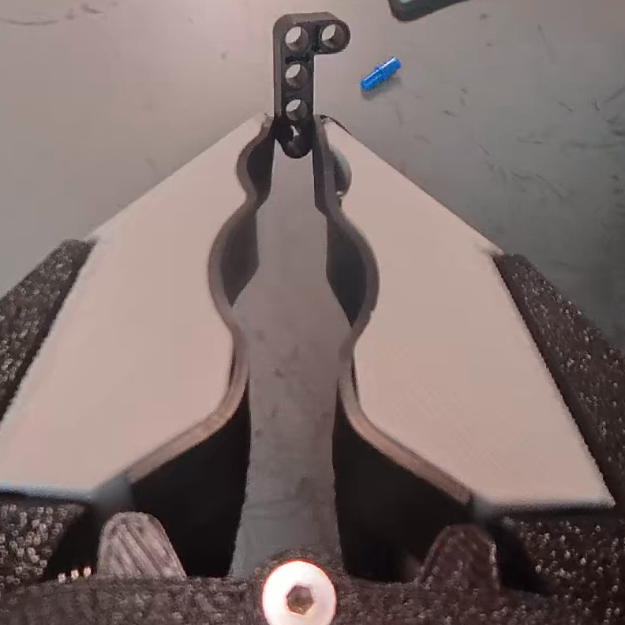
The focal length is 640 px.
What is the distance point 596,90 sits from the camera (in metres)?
0.221

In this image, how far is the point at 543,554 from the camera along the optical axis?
0.065 metres

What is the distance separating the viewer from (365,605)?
5.7cm

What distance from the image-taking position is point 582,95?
22.0 cm

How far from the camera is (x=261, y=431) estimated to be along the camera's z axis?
18.7cm

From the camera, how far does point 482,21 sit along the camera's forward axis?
8.90 inches
